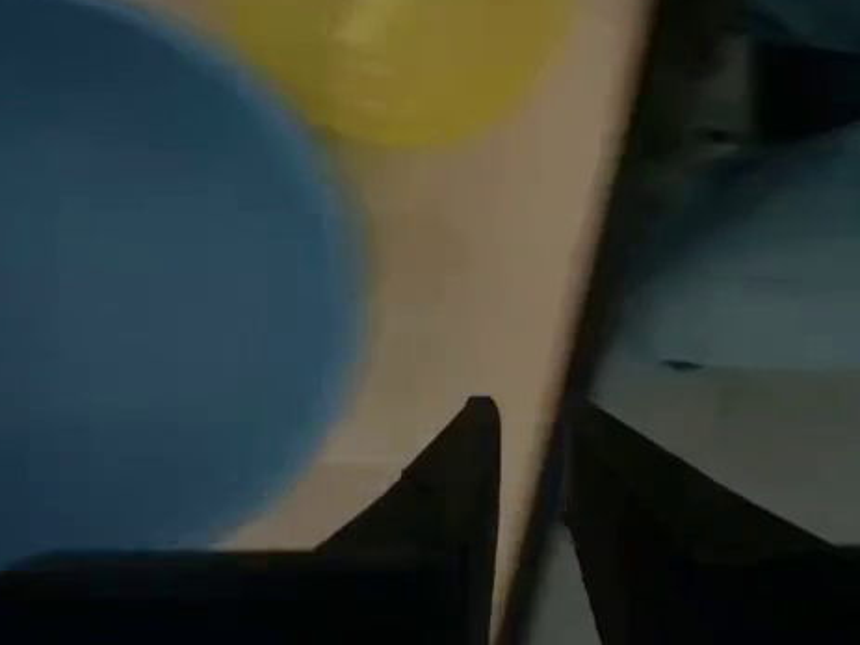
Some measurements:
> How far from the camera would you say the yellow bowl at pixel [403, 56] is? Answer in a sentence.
From the lens, the yellow bowl at pixel [403, 56] is about 9.2in away.
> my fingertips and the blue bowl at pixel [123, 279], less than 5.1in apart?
nope
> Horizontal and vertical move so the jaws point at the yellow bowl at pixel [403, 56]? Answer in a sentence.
To face the yellow bowl at pixel [403, 56] head-on, the hand should translate 1.6in left and 2.8in up.
